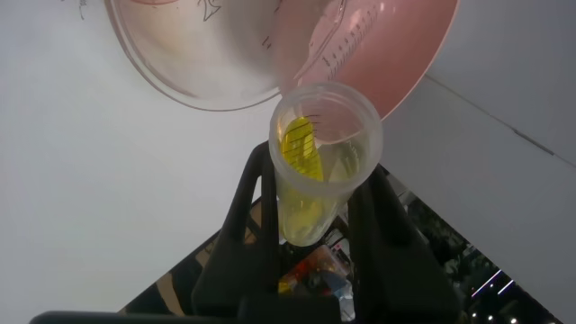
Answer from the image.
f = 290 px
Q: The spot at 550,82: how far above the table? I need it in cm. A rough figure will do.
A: 14
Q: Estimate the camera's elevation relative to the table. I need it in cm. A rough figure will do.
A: 18
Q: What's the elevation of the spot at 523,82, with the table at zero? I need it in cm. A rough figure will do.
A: 12
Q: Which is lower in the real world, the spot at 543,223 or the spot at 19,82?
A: spot at 19,82
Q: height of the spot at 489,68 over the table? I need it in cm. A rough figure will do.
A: 8
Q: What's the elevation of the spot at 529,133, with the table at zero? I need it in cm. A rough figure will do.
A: 15
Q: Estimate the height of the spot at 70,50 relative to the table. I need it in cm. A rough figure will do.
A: 0
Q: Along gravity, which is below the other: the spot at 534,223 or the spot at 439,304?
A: spot at 439,304
